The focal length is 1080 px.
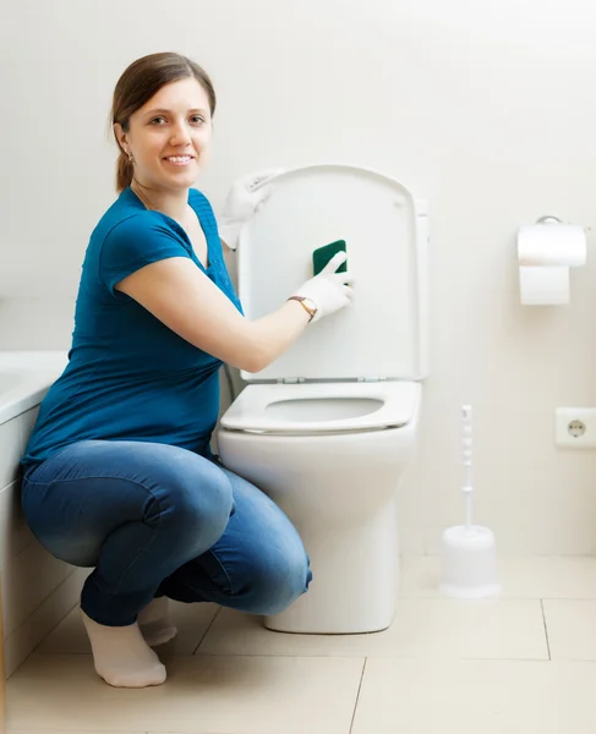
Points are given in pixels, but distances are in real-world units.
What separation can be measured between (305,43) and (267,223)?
0.38 meters

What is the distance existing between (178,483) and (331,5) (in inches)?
44.1

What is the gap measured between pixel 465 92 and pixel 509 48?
0.12m

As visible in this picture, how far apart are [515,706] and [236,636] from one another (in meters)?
0.56

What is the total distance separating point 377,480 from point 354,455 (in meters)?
0.08

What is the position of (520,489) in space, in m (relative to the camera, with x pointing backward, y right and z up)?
(-2.30, 0.48, -0.26)

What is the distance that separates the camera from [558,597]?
6.75 ft

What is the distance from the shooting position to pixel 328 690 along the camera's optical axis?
1.70 m

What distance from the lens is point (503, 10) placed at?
215 centimetres

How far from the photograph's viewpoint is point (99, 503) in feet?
5.36

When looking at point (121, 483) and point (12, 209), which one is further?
point (12, 209)

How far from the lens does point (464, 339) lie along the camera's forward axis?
7.44 feet

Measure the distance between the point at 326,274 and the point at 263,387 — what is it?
0.26 meters

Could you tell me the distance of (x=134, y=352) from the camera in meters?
1.76

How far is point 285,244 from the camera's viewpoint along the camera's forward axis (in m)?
2.20

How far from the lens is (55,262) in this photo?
2355 mm

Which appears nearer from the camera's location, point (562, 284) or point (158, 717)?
point (158, 717)

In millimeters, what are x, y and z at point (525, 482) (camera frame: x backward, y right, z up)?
(-2295, 486, -247)

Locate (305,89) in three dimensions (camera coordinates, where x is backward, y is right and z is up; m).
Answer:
(-2.23, 0.02, 0.58)

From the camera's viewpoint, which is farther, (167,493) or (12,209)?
(12,209)

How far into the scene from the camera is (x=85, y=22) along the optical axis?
2.26m
